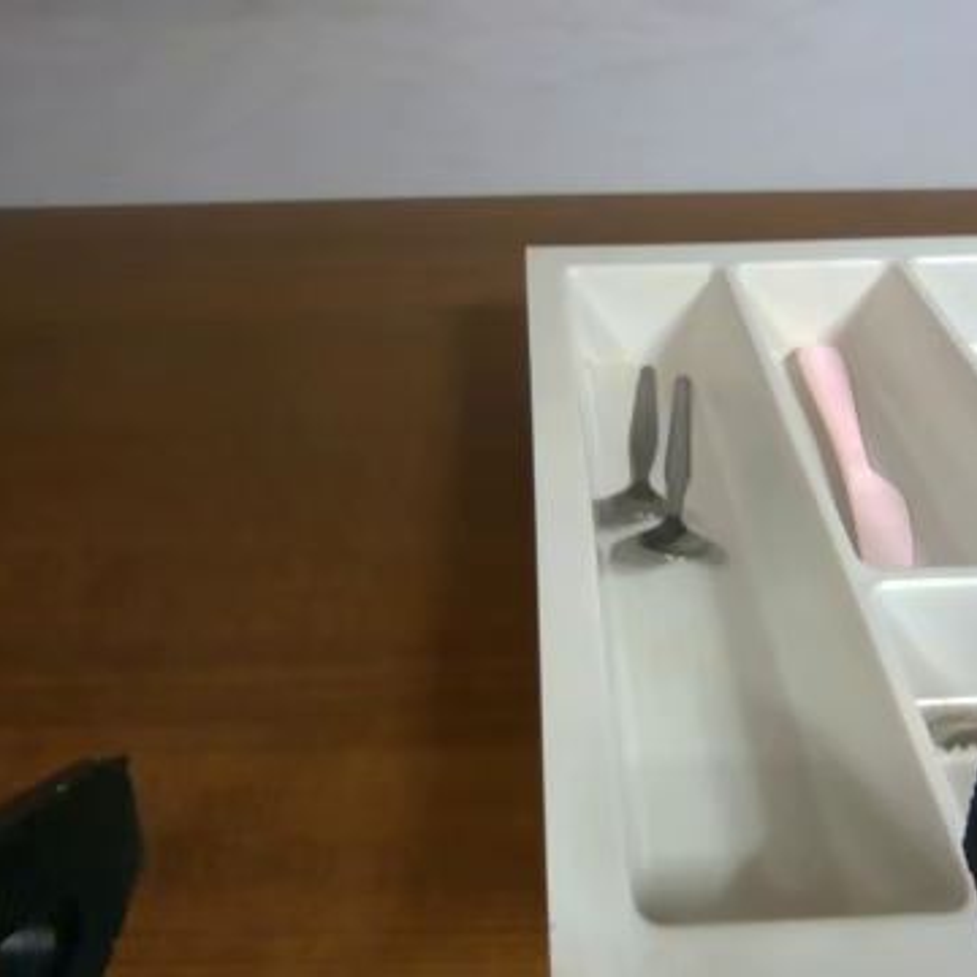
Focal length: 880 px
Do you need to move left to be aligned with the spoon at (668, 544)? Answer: No.
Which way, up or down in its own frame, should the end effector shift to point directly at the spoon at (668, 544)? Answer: It's down in the gripper's frame.
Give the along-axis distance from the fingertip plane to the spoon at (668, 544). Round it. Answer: 22cm ahead.
